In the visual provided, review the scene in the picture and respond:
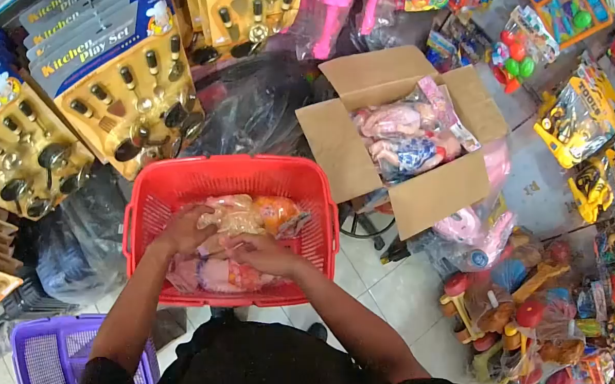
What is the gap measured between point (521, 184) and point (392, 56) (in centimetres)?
104.0

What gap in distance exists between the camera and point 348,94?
32.80 inches

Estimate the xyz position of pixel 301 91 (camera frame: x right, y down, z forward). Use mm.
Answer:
(-11, -389, 1195)

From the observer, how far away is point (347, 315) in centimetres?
46.3

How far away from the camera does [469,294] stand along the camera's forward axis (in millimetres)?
1316

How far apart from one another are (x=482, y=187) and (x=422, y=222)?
0.901 ft

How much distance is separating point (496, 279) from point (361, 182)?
1033 mm

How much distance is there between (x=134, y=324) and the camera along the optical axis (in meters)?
0.371

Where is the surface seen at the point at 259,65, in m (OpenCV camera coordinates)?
(-0.168, -0.492, 1.146)

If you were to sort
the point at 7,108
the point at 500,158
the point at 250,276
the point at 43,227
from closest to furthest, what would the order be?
the point at 7,108 → the point at 250,276 → the point at 43,227 → the point at 500,158

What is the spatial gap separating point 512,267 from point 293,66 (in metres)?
1.354

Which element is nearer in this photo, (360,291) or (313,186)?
(313,186)

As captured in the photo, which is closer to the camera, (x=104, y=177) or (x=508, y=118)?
(x=104, y=177)

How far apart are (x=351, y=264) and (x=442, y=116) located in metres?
0.864

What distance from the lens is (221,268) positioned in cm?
69.8

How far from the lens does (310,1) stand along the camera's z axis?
0.786 meters

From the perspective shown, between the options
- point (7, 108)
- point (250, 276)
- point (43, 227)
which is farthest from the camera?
point (43, 227)

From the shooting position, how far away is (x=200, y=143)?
3.160 feet

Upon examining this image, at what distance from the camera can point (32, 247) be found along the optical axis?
0.799 m

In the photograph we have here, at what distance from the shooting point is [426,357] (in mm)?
1537

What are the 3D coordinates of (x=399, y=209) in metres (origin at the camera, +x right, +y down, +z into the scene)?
(0.230, 0.039, 0.762)

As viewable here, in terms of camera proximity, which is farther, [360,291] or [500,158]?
[360,291]

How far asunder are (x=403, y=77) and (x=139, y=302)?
35.05 inches
